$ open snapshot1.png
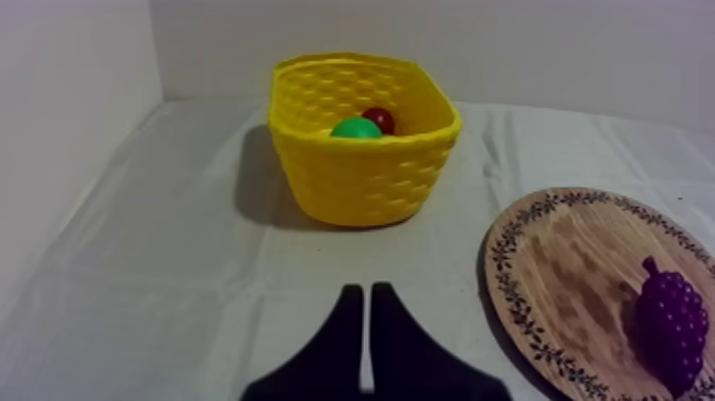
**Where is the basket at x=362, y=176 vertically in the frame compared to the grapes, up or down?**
up

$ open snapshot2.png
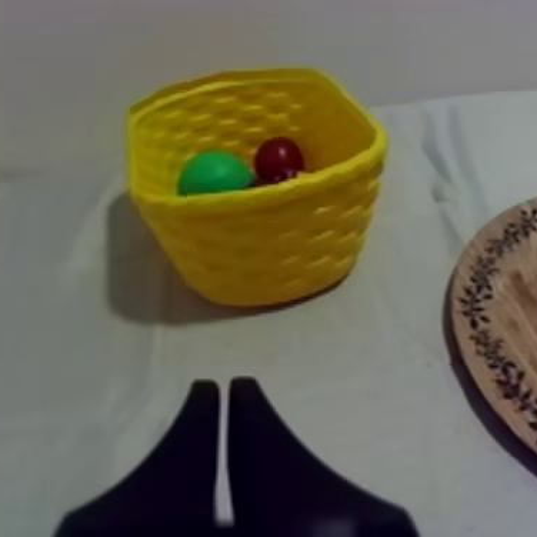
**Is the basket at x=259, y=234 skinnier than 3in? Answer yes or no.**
no

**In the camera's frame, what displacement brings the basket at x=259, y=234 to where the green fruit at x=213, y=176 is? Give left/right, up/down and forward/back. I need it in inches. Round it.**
1 left, 2 up and 4 forward

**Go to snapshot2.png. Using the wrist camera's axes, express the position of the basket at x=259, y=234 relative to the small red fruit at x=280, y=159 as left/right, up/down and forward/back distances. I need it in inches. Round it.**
1 left, 3 down and 6 back

